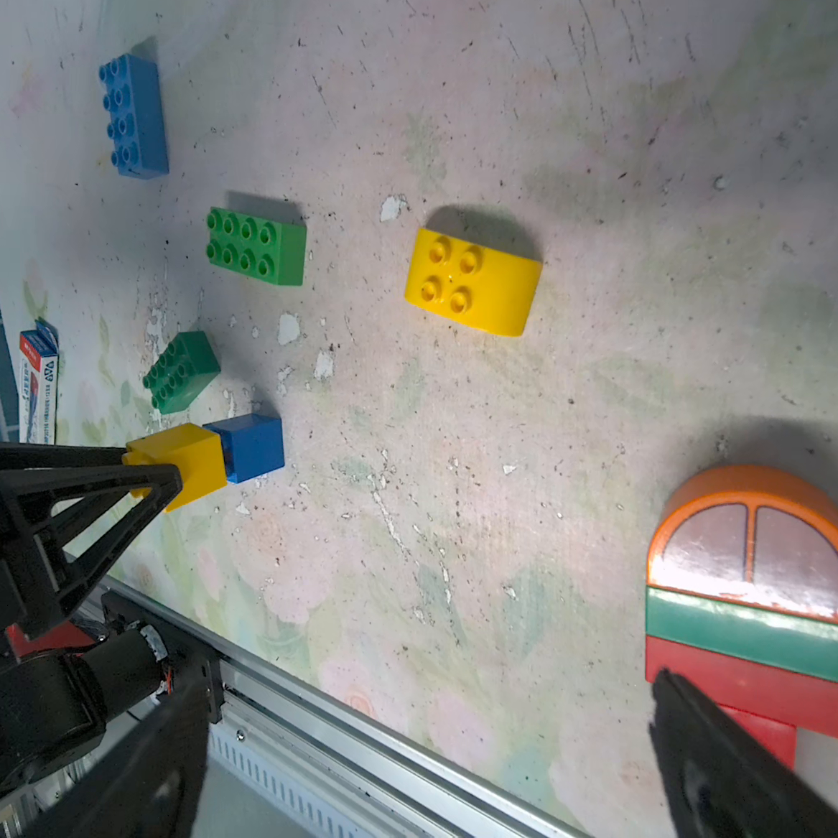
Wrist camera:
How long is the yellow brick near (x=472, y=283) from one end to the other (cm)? 6
